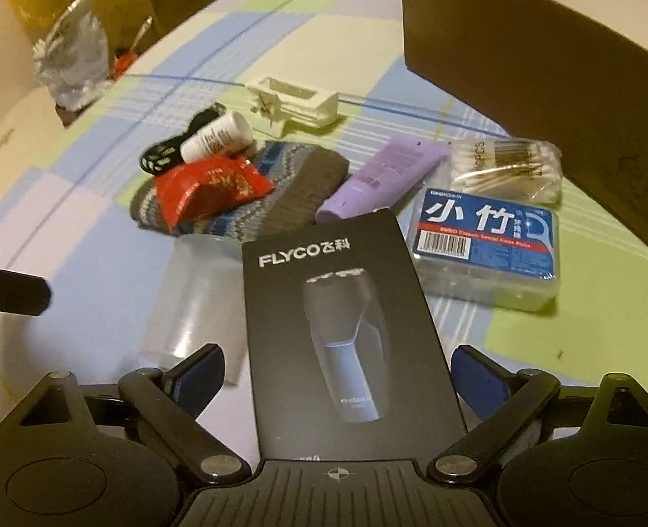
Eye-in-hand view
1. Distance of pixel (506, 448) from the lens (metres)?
Pixel (506, 448) sits about 0.061 metres away.
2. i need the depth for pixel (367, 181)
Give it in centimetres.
That's 23.6 centimetres.
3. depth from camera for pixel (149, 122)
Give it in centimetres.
Maybe 36.2 centimetres.
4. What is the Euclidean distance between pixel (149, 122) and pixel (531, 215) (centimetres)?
35.4 centimetres or so.
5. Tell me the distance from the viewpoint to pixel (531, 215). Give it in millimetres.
The camera is 199 millimetres from pixel (531, 215).
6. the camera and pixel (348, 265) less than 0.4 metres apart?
Yes
